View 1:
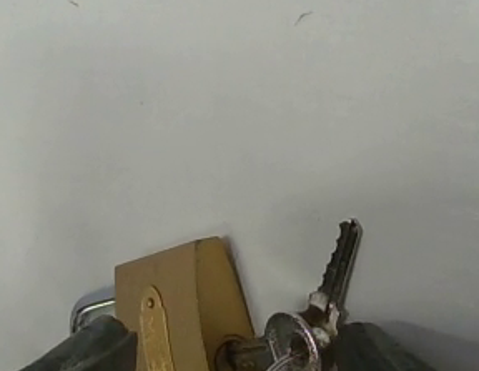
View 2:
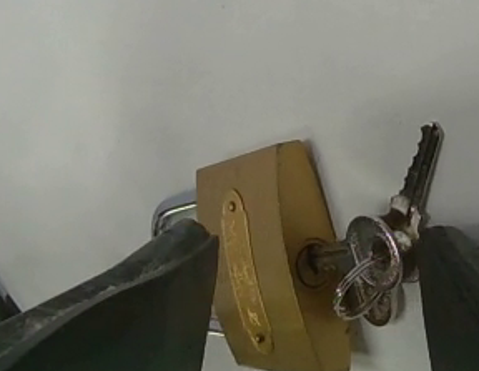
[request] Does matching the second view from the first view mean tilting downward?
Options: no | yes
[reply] yes
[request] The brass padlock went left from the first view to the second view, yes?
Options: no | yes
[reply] no
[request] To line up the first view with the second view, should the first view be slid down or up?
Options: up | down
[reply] up
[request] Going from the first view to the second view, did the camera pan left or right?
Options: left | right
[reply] left
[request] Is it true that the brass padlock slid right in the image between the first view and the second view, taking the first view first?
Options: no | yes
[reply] yes
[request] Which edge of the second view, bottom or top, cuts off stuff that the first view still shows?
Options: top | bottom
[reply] top
